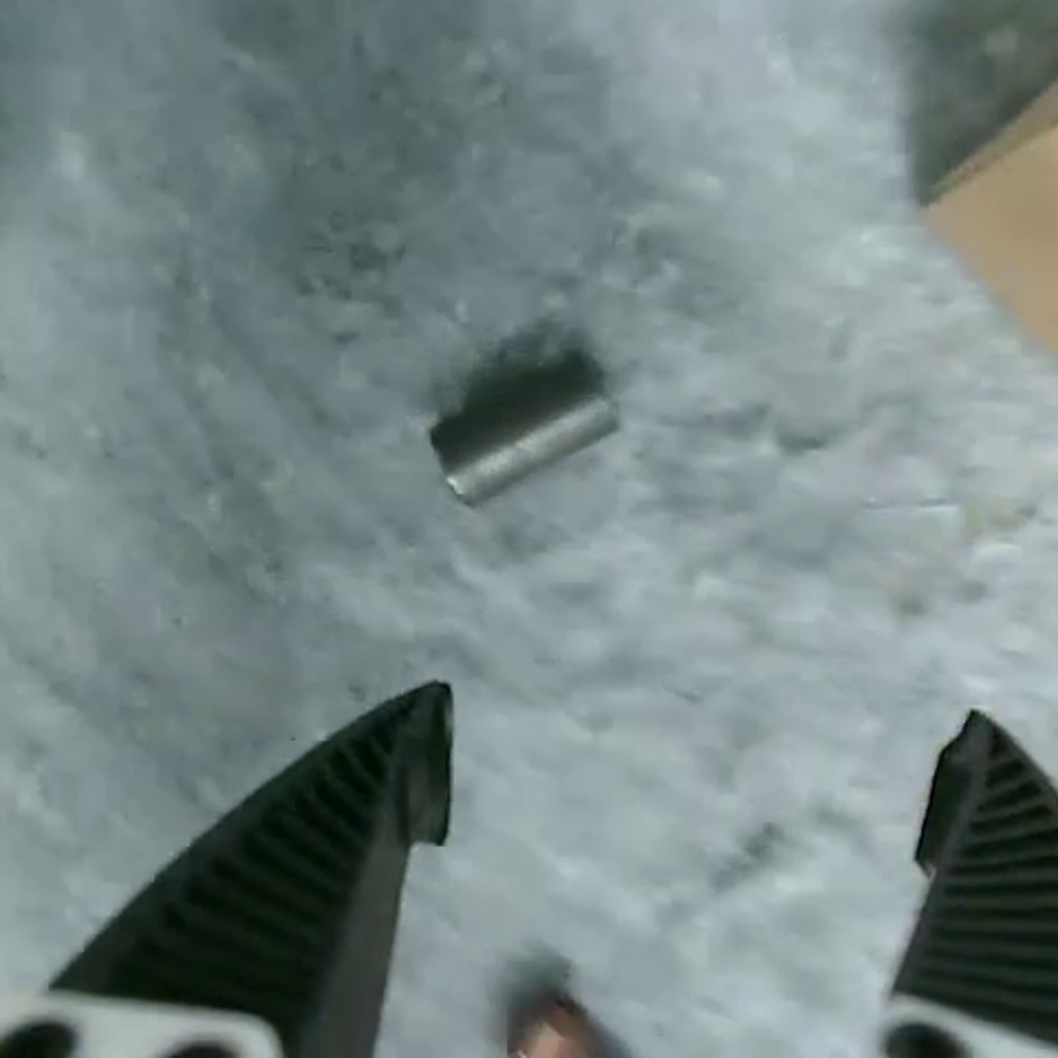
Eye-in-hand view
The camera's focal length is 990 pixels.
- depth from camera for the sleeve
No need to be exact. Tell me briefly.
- I'd estimate 7 in.
